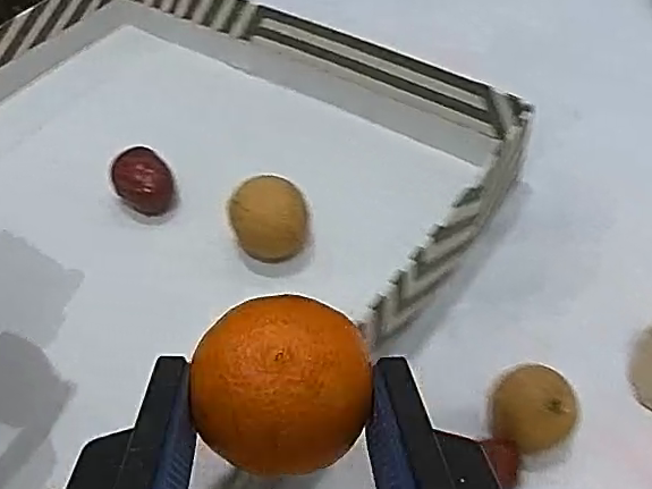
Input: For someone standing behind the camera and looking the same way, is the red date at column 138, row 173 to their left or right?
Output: left
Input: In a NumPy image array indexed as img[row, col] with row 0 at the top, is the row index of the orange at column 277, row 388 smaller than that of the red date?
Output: no
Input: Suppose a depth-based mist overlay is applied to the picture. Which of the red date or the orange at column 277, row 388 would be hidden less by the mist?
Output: the orange
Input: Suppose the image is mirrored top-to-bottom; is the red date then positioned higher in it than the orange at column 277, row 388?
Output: no
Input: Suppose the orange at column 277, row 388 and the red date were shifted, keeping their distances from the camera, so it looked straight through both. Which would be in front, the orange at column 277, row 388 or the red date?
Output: the orange
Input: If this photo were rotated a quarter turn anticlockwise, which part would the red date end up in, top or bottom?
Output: bottom
